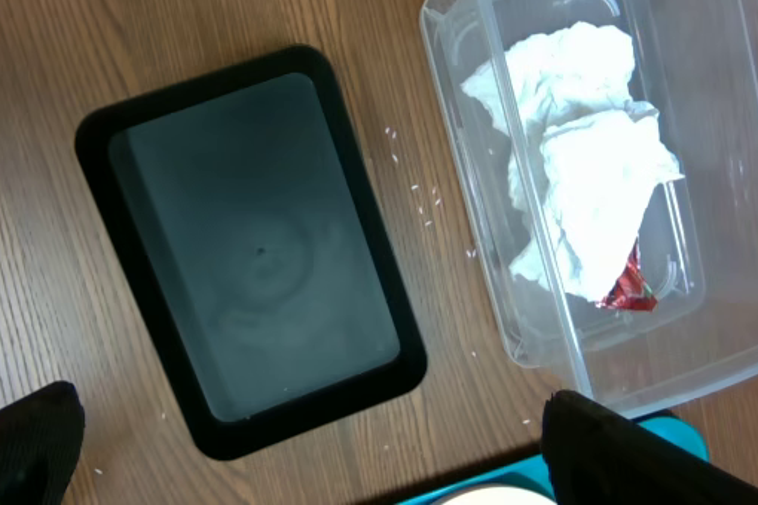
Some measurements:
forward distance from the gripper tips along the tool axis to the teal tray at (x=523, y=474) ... 8.7 in.
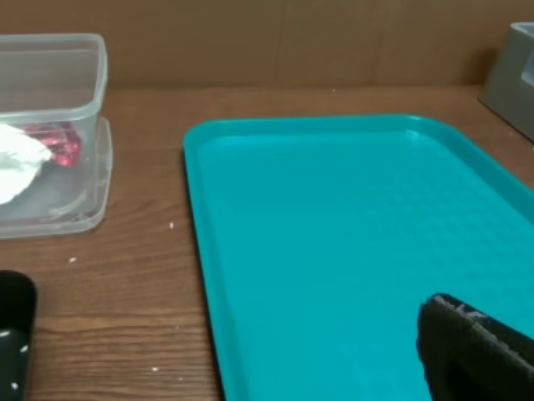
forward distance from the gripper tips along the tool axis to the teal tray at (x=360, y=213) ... 10.1 in.
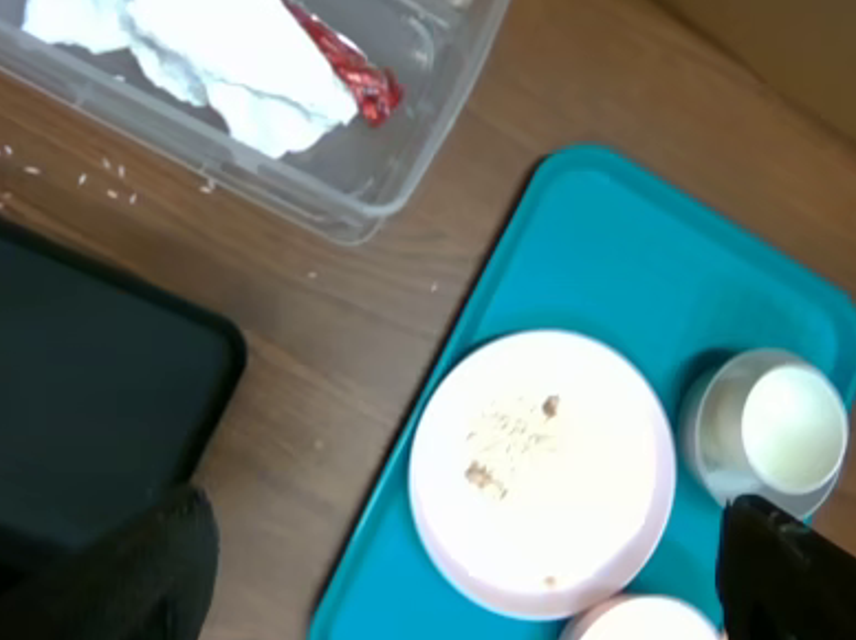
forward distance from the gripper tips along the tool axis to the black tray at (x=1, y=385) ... 10.8 in.
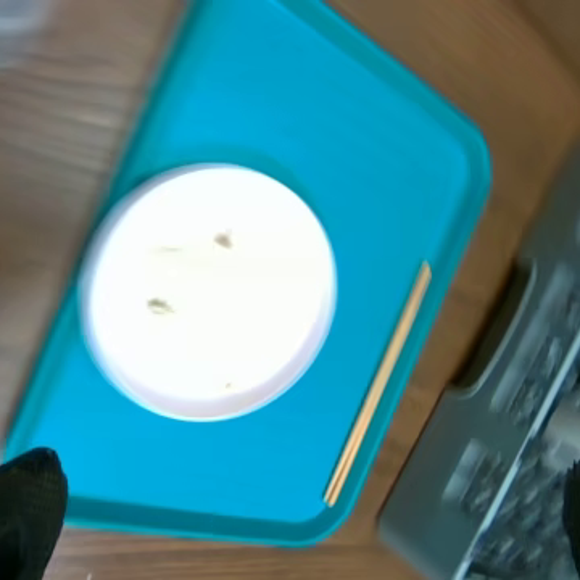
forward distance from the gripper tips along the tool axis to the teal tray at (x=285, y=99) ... 13.7 in.
